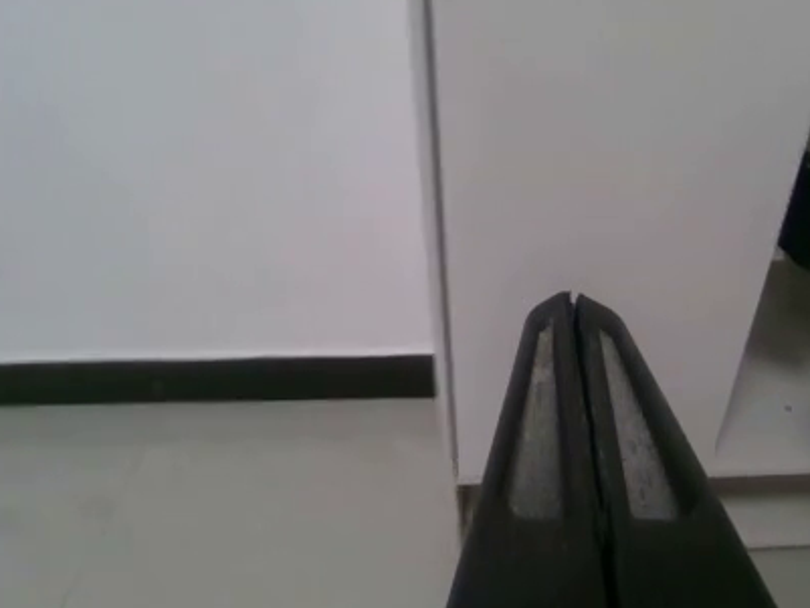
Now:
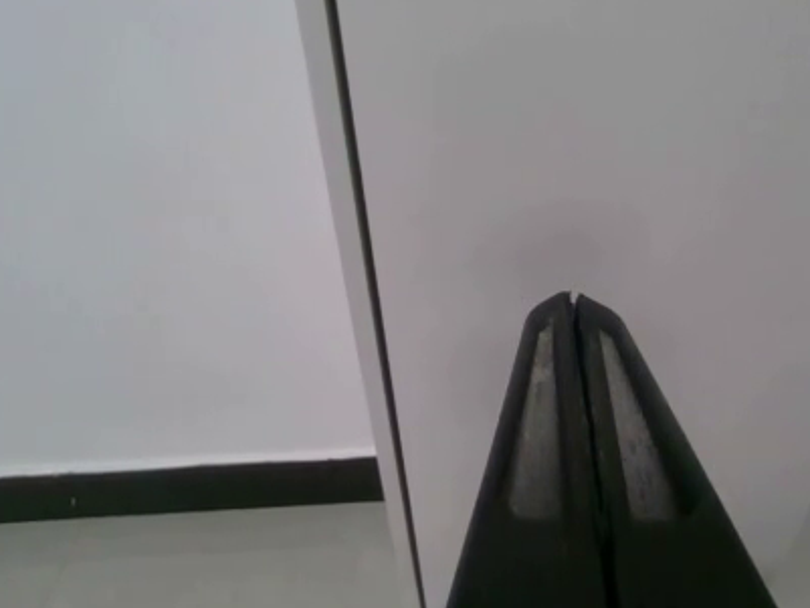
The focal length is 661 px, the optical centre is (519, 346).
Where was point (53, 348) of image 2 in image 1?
[163, 246]
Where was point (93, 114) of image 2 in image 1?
[219, 51]
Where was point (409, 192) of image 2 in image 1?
[480, 59]
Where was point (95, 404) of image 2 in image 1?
[190, 298]
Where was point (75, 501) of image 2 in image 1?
[165, 386]
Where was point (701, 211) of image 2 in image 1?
[659, 81]
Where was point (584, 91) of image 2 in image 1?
out of view
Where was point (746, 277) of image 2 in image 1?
[690, 132]
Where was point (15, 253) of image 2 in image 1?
[145, 163]
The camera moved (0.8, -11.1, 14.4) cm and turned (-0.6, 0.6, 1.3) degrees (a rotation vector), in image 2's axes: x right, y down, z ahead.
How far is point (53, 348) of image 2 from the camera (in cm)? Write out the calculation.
Same point in image 1: (163, 246)
Lens distortion: small
Corrected for the turn = (163, 246) rotated by (0.6, -0.6, -1.3) degrees = (151, 247)
Disparity in y = 247 − 348 = -101 px
Pixels from centre = 247 − 346 = -99 px
Depth = (focal length × move down − pixels from centre × move ahead) ÷ disparity = (661 × (-11.1) − (-99) × 14.4) ÷ (-101) = (-7337.1 − (-1425.6)) ÷ (-101) = -5911.5 ÷ (-101) = 58.5 cm
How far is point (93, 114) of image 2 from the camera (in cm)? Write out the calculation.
Same point in image 1: (219, 51)
Lens distortion: small
Corrected for the turn = (219, 51) rotated by (0.6, -0.6, -1.3) degrees = (202, 48)
Disparity in x = 202 − 93 = 109 px
Pixels from centre = 202 − 519 = -317 px
Depth = (focal length × move right − pixels from centre × move ahead) ÷ disparity = (661 × 0.8 − (-317) × 14.4) ÷ 109 = (528.8 − (-4564.8)) ÷ 109 = 5093.6 ÷ 109 = 46.7 cm
